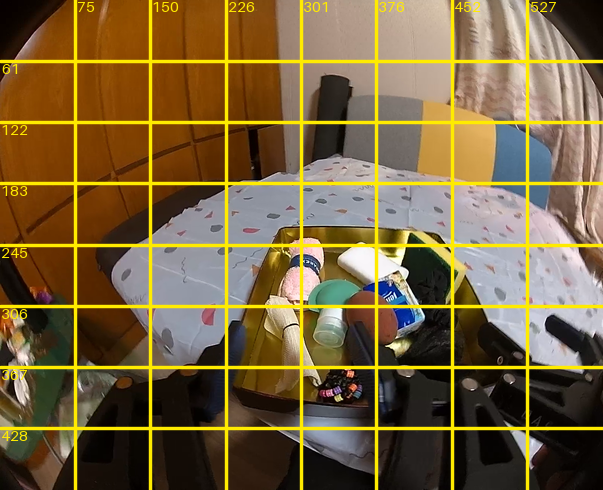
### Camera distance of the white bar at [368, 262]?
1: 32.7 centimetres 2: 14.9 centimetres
1

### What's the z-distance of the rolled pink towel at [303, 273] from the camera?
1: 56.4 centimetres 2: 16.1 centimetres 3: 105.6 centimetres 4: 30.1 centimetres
4

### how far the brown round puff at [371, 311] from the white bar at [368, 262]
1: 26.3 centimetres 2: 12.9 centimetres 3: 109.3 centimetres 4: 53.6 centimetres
2

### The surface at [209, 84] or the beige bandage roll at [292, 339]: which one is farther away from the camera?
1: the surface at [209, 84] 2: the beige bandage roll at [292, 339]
1

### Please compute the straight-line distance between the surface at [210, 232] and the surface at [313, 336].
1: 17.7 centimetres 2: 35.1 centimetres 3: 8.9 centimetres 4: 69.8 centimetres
2

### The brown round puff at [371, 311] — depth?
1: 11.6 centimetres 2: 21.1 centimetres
2

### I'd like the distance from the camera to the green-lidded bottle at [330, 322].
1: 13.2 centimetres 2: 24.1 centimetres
2

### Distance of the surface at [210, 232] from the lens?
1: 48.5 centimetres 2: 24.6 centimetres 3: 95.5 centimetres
1

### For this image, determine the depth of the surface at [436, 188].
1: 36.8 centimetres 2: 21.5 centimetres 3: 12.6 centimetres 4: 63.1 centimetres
4

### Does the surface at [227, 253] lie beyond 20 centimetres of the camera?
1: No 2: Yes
2

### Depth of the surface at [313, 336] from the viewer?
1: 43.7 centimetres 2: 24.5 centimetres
2

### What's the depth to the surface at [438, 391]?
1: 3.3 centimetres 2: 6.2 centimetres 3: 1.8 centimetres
2

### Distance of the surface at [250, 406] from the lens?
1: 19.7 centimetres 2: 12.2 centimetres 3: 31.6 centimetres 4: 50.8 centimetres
1

